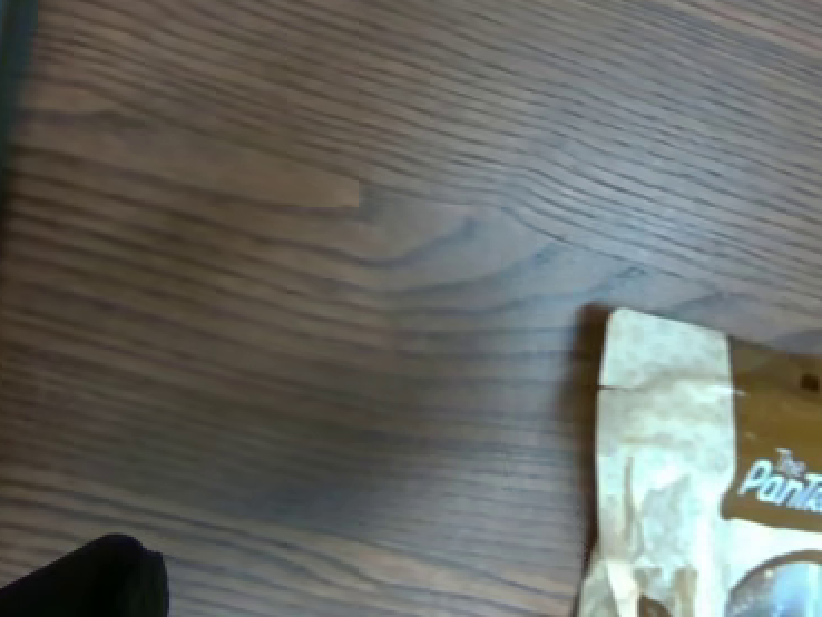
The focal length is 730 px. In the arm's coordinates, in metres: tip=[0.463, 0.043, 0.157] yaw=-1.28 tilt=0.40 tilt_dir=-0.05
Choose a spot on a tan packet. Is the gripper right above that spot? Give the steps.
Tan packet: at (776, 455)
Where the gripper would land: (437, 381)
Error right in the picture ≈ 0.108 m
Error up in the picture ≈ -0.020 m
Picture right, in the arm's axes = (cos(yaw), sin(yaw)) = (cos(-1.28), sin(-1.28)) = (0.287, -0.958)
Picture up, in the arm's axes = (-sin(yaw), cos(yaw)) = (0.958, 0.287)
Move = error right × picture right + error up × picture up = 0.108 × (0.287, -0.958) + (-0.020) × (0.958, 0.287) = (0.012, -0.109) m
Goal = tip + move = (0.463, 0.043) + (0.012, -0.109) = (0.475, -0.066) m
Length of the move = √(0.012² + (-0.109)²) = 0.110 m
Lined up (within 0.02 m)? 0.110 ≥ 0.02, so no
